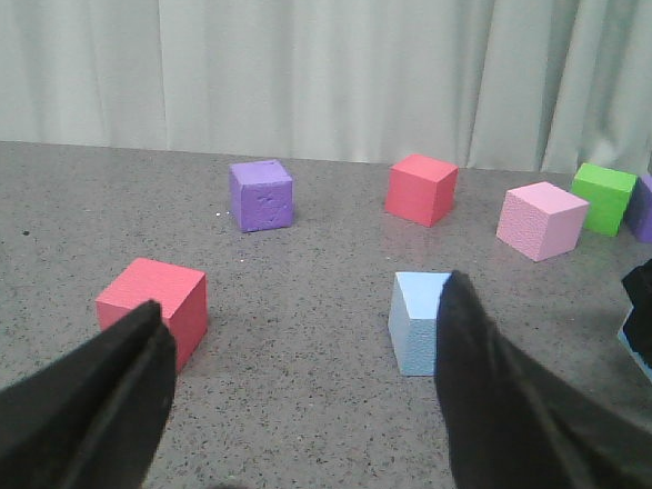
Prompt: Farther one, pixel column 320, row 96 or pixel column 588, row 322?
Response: Pixel column 320, row 96.

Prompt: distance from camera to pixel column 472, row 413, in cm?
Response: About 9.5 centimetres.

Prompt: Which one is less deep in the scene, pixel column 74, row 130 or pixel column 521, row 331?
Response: Pixel column 521, row 331.

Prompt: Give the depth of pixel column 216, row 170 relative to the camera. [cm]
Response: About 74.8 centimetres.

